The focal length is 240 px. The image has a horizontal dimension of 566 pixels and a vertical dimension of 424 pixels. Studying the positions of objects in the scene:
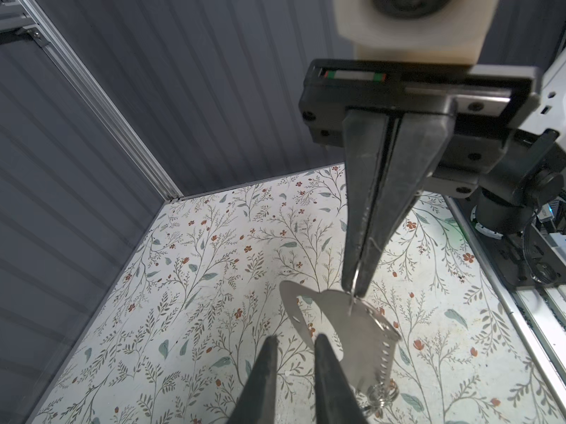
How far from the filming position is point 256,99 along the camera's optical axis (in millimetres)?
580

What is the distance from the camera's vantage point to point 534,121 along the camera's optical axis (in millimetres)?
243

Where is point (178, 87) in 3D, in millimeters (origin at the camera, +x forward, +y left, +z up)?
(583, 247, 278)

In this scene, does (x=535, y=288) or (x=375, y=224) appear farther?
(x=535, y=288)

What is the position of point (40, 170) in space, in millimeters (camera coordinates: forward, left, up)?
(499, 482, 77)

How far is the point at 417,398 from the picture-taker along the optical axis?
0.839 feet

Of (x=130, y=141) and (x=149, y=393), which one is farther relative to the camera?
(x=130, y=141)

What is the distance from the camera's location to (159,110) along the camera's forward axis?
0.628 meters

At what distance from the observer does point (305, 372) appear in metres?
0.311

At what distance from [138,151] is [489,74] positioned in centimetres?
79.4

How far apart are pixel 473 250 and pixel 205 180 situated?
69.5 cm

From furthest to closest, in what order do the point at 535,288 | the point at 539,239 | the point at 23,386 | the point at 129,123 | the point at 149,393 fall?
the point at 129,123
the point at 23,386
the point at 149,393
the point at 539,239
the point at 535,288

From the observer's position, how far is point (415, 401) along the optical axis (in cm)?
25.5

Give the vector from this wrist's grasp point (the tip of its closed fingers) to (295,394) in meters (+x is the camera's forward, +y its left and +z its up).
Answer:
(0.204, -0.013, -0.164)

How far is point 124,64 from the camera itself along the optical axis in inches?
22.14

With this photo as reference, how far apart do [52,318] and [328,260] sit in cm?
54.1

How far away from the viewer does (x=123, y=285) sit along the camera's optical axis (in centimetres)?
55.1

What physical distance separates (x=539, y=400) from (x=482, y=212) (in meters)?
0.205

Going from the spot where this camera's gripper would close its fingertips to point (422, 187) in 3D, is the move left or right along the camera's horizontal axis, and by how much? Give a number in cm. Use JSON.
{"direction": "right", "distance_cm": 5.7}

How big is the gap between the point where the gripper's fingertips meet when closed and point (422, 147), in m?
0.093

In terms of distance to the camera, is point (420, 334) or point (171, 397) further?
point (171, 397)

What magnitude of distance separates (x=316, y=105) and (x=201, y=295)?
0.425m

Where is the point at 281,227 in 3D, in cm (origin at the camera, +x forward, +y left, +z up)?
(50.9, 0.2, -3.1)

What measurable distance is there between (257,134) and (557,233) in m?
0.600

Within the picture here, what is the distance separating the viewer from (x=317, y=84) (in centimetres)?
11.9

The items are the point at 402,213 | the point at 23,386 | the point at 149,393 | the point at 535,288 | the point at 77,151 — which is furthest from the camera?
the point at 77,151

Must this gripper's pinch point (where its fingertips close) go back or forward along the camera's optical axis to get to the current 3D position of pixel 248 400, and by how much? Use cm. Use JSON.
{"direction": "back", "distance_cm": 2.9}
